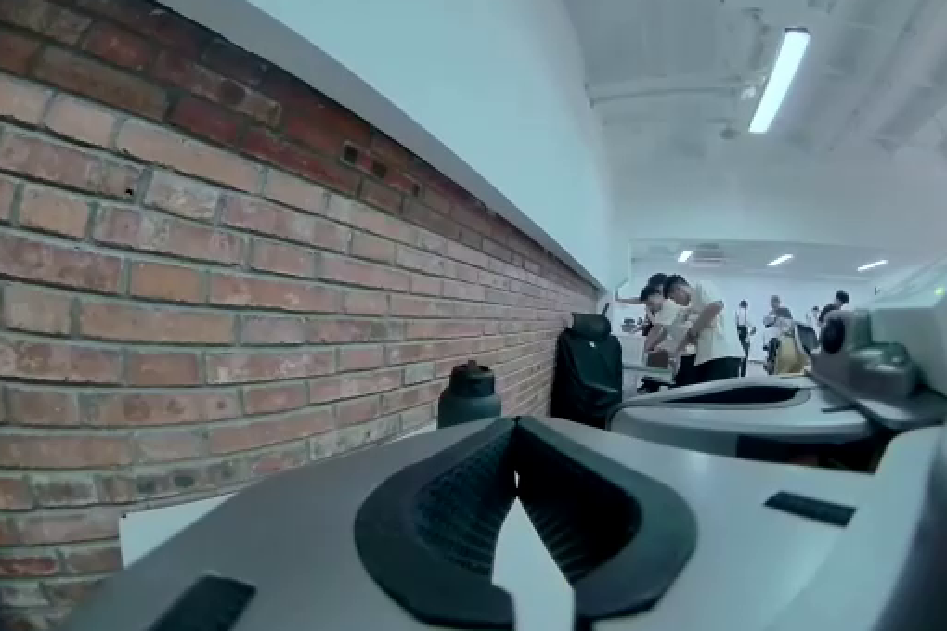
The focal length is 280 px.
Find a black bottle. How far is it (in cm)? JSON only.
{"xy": [467, 394], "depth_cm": 53.8}
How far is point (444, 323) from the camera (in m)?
0.780
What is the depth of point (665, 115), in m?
2.384
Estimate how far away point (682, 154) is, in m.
3.099
